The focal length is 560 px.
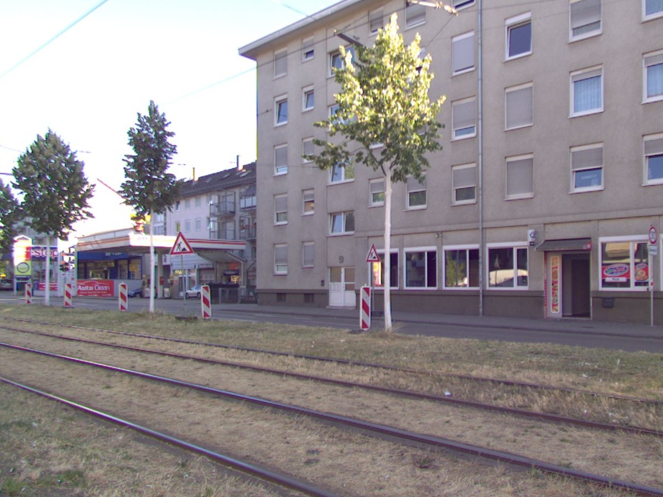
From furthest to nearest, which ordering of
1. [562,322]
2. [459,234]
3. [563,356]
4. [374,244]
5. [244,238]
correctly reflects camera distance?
[244,238] > [374,244] > [459,234] > [562,322] > [563,356]

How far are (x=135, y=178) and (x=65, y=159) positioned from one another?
405 inches

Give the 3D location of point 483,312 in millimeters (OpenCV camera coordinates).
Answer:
(6180, 2498, 22141)

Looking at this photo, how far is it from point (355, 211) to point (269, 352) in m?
16.4

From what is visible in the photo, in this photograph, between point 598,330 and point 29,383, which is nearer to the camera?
point 29,383

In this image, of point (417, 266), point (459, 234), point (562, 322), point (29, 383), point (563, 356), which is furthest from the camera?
point (417, 266)

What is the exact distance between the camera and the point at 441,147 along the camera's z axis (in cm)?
1189

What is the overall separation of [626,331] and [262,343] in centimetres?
1121

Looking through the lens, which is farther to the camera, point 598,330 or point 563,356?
point 598,330

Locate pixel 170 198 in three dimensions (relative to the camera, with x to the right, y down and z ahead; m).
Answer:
(-5.80, -1.75, 21.04)

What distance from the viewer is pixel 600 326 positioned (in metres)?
17.8

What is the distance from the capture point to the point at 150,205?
63.9 feet

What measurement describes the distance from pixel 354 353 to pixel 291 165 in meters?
21.4

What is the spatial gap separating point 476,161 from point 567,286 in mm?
6130

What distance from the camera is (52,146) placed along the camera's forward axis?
2789 centimetres

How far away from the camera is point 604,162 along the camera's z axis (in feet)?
62.5

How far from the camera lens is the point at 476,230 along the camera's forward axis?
22.7m

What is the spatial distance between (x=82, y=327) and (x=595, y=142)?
18.5 meters

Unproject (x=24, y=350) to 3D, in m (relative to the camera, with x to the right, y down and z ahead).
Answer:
(-6.28, 2.07, 12.01)

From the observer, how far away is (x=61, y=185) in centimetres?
2744

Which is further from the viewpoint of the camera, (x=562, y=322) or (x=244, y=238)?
(x=244, y=238)

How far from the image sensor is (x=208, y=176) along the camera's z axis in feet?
249

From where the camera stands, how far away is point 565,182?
2000 cm
